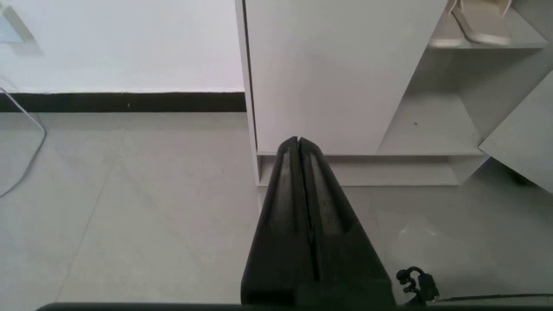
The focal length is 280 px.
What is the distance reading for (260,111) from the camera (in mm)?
518

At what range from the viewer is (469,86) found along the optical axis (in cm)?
67.2

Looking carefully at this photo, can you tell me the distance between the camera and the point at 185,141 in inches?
32.65

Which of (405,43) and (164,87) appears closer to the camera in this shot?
(405,43)

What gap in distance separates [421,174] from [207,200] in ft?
1.869

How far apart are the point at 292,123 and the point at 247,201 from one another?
0.273 meters

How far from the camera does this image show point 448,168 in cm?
75.8

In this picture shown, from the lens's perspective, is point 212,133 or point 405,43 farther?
point 212,133

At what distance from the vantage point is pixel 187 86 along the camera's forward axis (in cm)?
82.3

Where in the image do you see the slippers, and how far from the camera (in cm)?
(479,24), 49.0 cm

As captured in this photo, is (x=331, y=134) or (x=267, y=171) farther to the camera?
(x=267, y=171)

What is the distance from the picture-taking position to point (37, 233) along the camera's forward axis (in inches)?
26.63

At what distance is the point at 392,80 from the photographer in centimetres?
46.3

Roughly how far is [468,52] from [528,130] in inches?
9.80

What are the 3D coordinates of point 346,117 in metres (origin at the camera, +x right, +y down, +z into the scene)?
(0.140, -0.079, 0.532)

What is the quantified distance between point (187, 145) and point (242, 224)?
29.3 centimetres

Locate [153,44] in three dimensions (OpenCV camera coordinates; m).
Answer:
(-0.305, -0.296, 0.721)

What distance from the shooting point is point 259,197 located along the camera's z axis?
0.732 m
